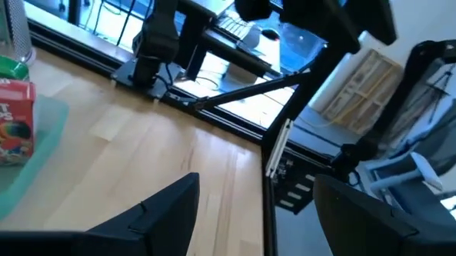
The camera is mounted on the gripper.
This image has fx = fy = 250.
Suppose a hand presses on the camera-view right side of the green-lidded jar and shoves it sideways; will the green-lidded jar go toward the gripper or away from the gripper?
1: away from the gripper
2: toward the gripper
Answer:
1: away from the gripper
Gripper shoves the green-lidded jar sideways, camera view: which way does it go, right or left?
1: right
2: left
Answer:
2: left
